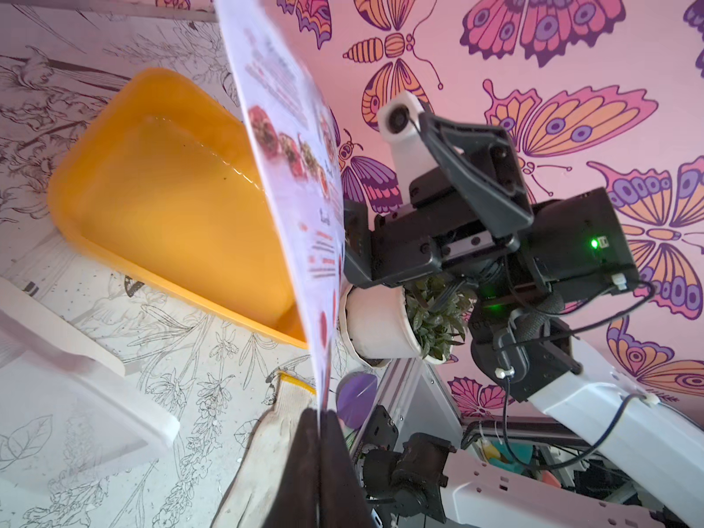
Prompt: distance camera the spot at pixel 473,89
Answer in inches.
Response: It's about 18.5 in away.

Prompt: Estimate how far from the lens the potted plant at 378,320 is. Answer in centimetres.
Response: Close to 50.3 cm.

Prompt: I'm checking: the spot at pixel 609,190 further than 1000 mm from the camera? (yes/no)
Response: no

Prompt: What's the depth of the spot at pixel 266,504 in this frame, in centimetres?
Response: Roughly 36.4 cm from the viewpoint.

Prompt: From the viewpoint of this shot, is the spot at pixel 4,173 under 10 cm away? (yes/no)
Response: no

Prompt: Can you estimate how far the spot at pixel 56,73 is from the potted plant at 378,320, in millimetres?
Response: About 527 mm, straight-line.

